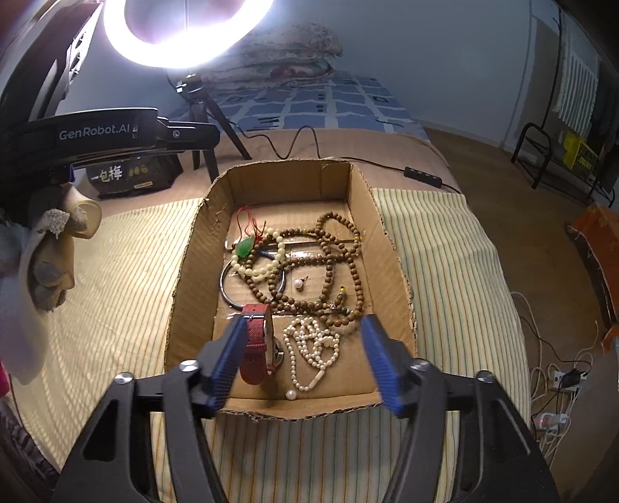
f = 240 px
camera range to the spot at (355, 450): 14 cm
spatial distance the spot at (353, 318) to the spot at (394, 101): 92 cm
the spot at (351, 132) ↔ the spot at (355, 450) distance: 56 cm
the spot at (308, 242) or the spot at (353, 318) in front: The spot at (353, 318)
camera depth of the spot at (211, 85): 85 cm
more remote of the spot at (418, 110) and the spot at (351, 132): The spot at (418, 110)
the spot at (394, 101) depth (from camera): 75 cm
